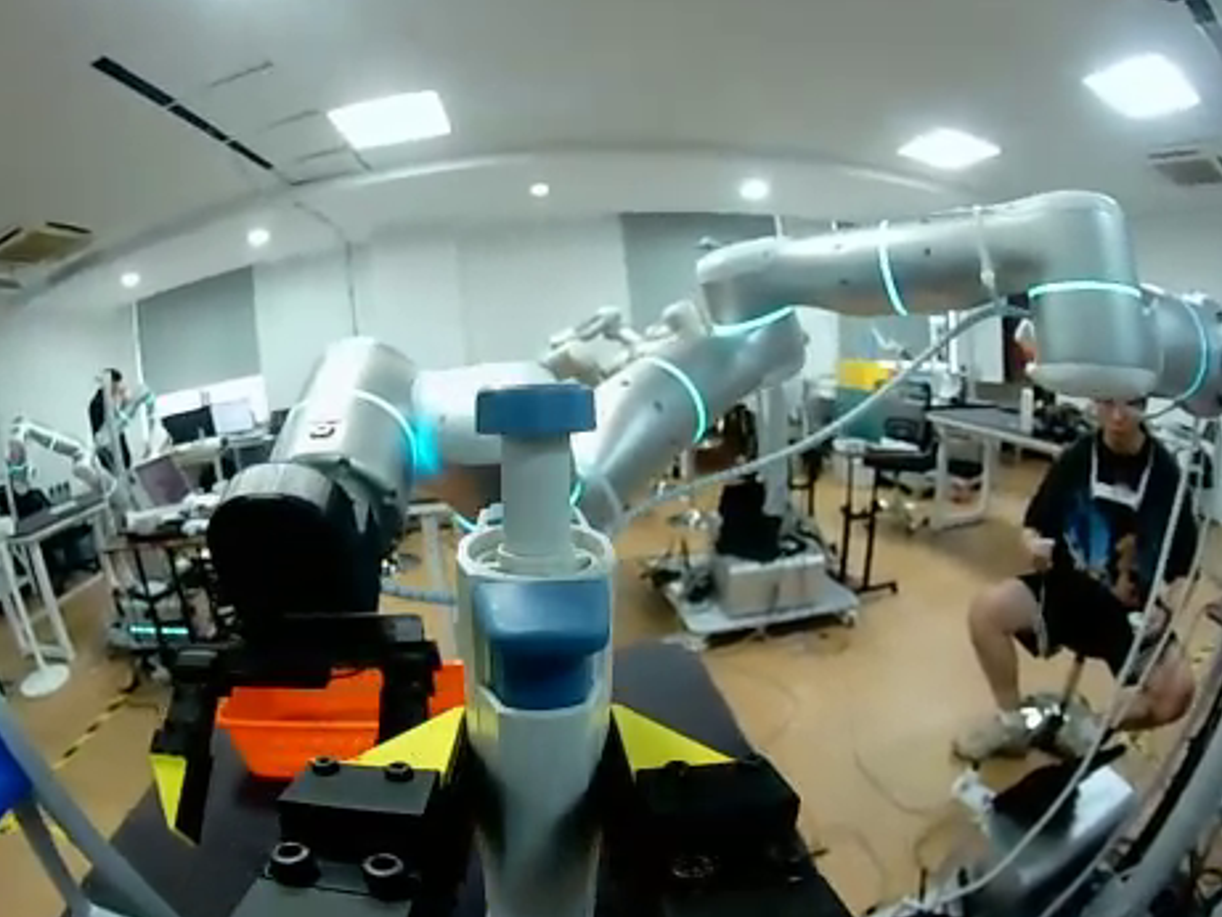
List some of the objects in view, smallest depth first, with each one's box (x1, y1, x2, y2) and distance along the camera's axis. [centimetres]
orange plastic bin: [215, 663, 464, 779]; 49.9 cm
computer monitor: [135, 456, 191, 506]; 195.6 cm
computer monitor: [162, 405, 217, 445]; 497.8 cm
computer monitor: [209, 398, 257, 435]; 510.2 cm

